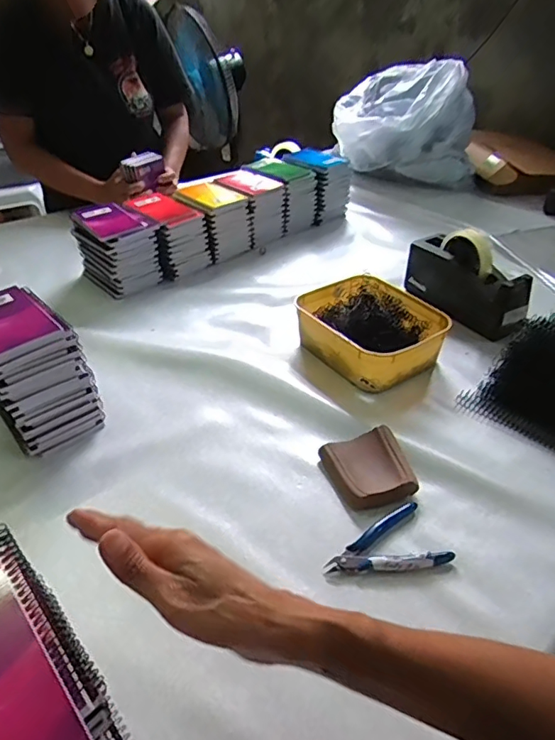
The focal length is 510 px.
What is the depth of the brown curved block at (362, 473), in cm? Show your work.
Opposite edges: (352, 439), (385, 506)
True size parallel to the image plane ≈ 8.2 cm
Apparent size = sqrt((385 - 352)^2 + (506 - 439)^2) = 75 px
Depth = focal length * true size / apparent size = 510 * 8.2 / 75 = 55.8 cm
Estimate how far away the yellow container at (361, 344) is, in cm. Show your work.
Opposite edges: (299, 295), (431, 367)
True size parallel to the image plane ≈ 21.8 cm
Apparent size = sqrt((431 - 299)^2 + (367 - 295)^2) = 150 px
Depth = focal length * true size / apparent size = 510 * 21.8 / 150 = 74.1 cm
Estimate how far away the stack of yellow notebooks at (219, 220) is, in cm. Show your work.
Opposite edges: (200, 182), (243, 253)
True size parallel to the image plane ≈ 16.6 cm
Apparent size = sqrt((243 - 200)^2 + (253 - 182)^2) = 83 px
Depth = focal length * true size / apparent size = 510 * 16.6 / 83 = 102.0 cm
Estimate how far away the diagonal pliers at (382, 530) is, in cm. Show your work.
Opposite edges: (323, 572), (417, 508)
True size parallel to the image plane ≈ 10.9 cm
Apparent size = sqrt((417 - 323)^2 + (572 - 508)^2) = 114 px
Depth = focal length * true size / apparent size = 510 * 10.9 / 114 = 48.8 cm
